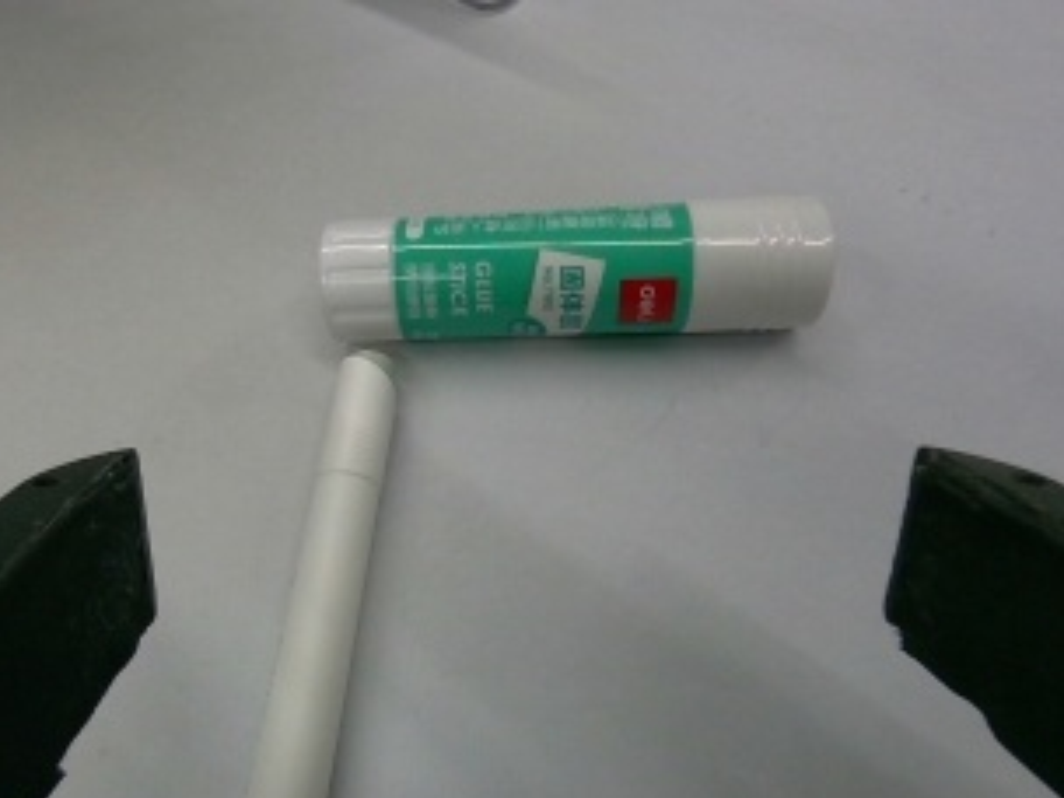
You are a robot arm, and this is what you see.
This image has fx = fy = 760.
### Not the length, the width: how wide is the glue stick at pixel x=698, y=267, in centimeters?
About 2cm.

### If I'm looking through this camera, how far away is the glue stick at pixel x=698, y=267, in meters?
About 0.14m.

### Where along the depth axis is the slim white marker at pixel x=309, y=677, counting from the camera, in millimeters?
About 124mm.

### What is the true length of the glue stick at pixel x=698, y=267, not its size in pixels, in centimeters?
About 10cm.

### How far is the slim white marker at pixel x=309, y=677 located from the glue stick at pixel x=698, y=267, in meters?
About 0.10m.

